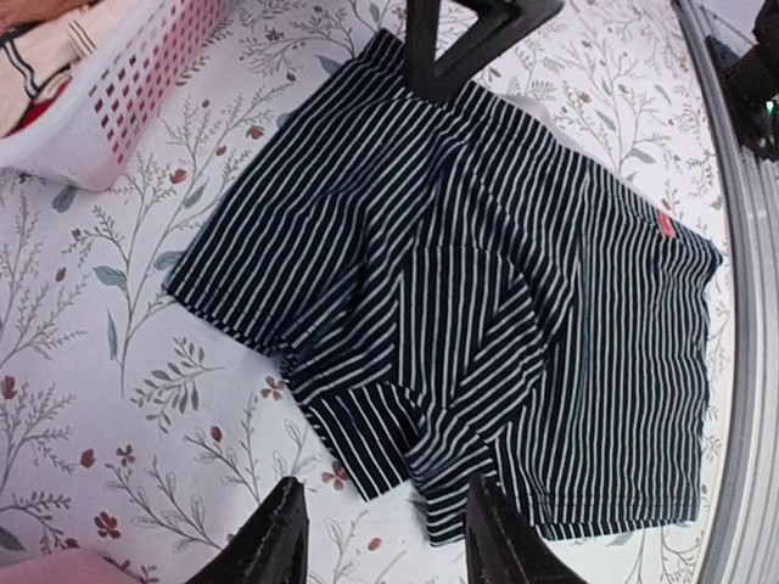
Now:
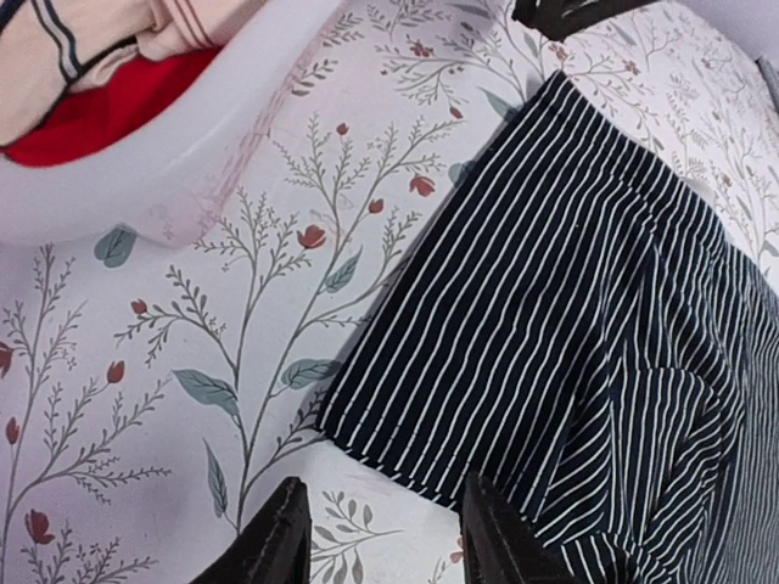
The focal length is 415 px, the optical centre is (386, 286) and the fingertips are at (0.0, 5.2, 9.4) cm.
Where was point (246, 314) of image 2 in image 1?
[135, 228]
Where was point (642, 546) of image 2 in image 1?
[446, 407]
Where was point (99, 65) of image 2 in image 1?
[48, 85]
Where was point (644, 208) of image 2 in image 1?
[454, 123]
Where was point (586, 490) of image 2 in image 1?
[368, 342]
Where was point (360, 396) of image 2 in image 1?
[195, 271]
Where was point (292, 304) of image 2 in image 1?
[163, 218]
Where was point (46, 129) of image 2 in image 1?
[20, 128]
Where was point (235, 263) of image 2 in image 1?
[132, 198]
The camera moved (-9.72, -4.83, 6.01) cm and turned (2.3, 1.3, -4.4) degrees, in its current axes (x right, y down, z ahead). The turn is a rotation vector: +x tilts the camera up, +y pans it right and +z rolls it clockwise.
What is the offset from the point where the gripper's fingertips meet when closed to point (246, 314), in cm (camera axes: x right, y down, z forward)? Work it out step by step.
In image 1: (135, 228)
Lens distortion: too large to triangulate
Estimated depth ≈ 15.3 cm
Right of the camera ≈ -5.4 cm
Down from the camera ≈ 1.1 cm
From the fingertips = (right, down, depth) - fingertips = (-5.4, 1.1, 15.3) - (0.0, 5.2, 9.4) = (-5.4, -4.1, 5.9) cm
Between the fingers? no
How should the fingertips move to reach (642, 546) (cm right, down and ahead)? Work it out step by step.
In image 1: (446, 407)
Lens distortion: too large to triangulate
Estimated depth ≈ 14.0 cm
Right of the camera ≈ 11.8 cm
Down from the camera ≈ 12.0 cm
From the fingertips = (right, down, depth) - fingertips = (11.8, 12.0, 14.0) - (0.0, 5.2, 9.4) = (11.8, 6.8, 4.6) cm
Between the fingers? no
